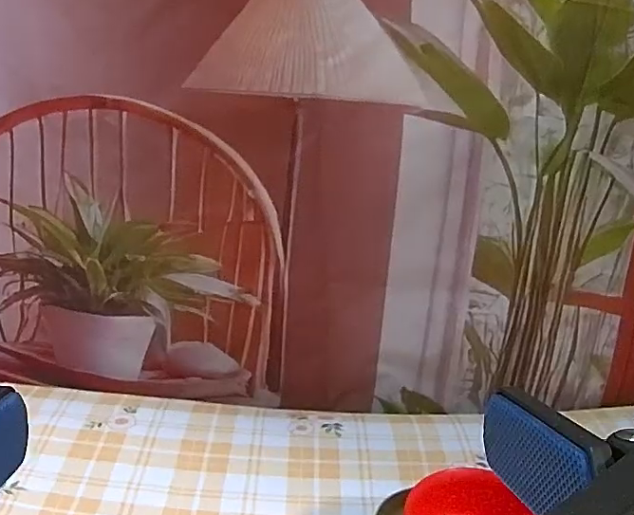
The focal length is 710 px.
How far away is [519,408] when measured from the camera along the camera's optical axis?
0.433 ft

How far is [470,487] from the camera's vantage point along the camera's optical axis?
0.536 metres

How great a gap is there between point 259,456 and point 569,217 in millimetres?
384

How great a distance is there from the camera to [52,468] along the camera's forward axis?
1.930ft

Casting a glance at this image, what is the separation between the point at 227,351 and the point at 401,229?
235 mm

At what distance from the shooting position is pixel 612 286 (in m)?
0.721

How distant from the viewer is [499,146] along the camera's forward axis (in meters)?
0.675

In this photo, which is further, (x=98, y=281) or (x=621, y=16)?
(x=98, y=281)

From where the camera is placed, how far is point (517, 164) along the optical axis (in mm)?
682

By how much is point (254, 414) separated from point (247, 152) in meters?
0.260

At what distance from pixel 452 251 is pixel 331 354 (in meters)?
0.173

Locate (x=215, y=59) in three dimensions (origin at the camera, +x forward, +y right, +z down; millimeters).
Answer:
(651, -94, -187)

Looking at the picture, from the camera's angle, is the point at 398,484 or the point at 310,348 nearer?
the point at 398,484

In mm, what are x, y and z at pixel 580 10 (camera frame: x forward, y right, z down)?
(616, 254, -229)

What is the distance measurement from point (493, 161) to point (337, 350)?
0.261m

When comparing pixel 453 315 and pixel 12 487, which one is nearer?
pixel 12 487

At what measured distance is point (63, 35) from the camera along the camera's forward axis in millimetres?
641

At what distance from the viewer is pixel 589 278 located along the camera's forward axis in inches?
28.32

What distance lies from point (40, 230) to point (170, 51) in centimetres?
24.6

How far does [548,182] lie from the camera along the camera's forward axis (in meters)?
0.685

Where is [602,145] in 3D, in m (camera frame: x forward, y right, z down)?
(0.665, 0.286, -0.107)
